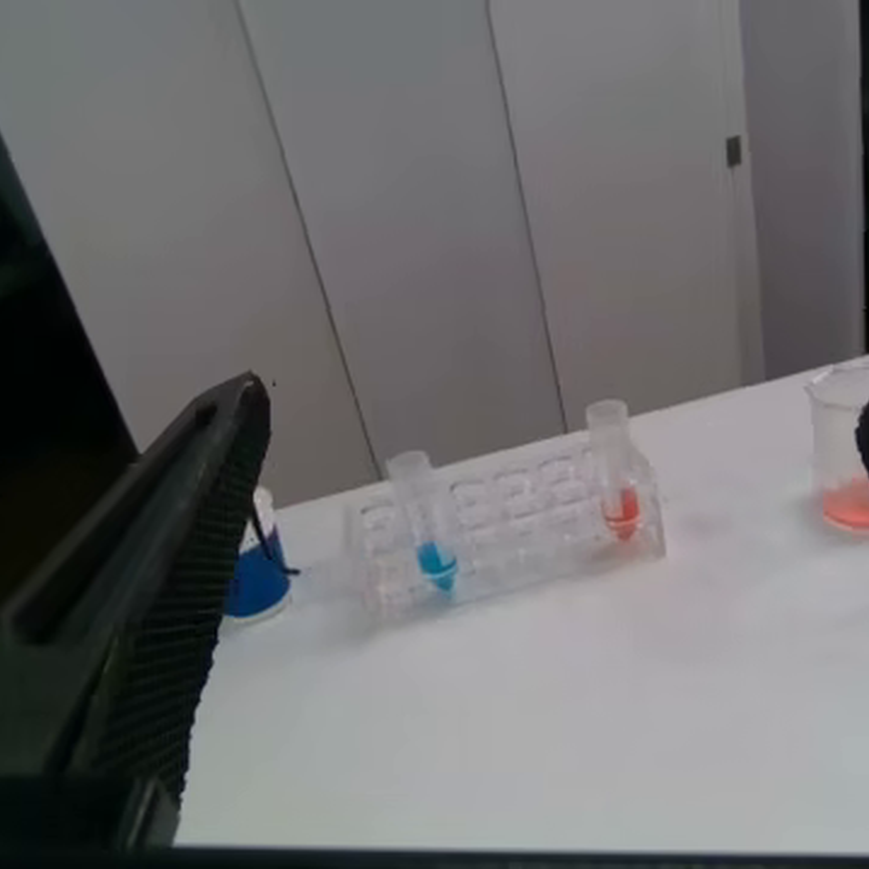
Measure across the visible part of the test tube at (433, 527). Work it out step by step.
Actual size ~ 10.6 cm
Opposite edges: (408, 451), (453, 584)
Size in the image = sqrt((453 - 408)**2 + (584 - 451)**2) = 140 px
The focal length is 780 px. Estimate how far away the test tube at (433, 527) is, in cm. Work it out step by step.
Distance = focal length * actual size / size in the image = 780 * 10.6 / 140 = 59.1 cm
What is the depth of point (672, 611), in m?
0.54
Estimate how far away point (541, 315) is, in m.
1.52
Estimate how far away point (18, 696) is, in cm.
6.8
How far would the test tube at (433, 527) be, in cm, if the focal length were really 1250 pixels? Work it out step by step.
Distance = focal length * actual size / size in the image = 1250 * 10.6 / 140 = 94.6 cm
